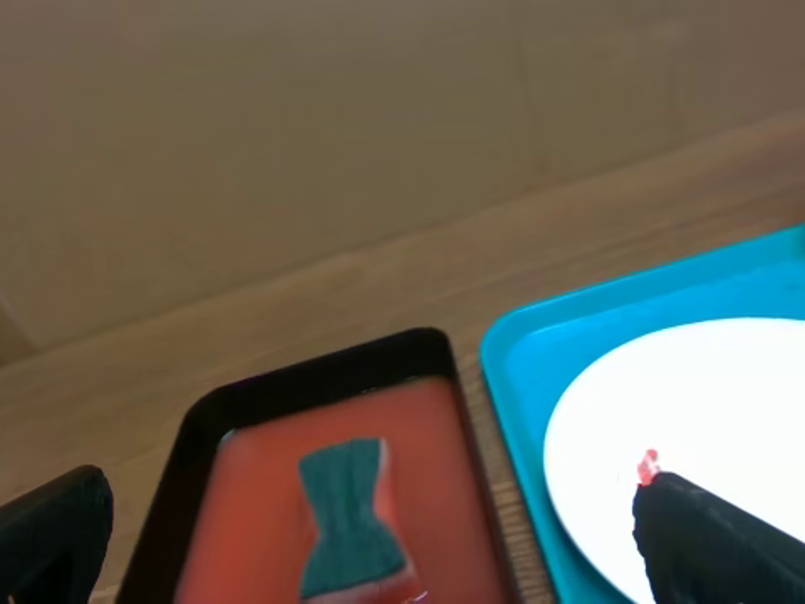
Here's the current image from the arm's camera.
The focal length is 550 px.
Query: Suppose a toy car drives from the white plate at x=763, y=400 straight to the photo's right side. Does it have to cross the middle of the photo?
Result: No
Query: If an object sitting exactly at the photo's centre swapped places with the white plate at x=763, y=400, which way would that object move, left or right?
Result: Right
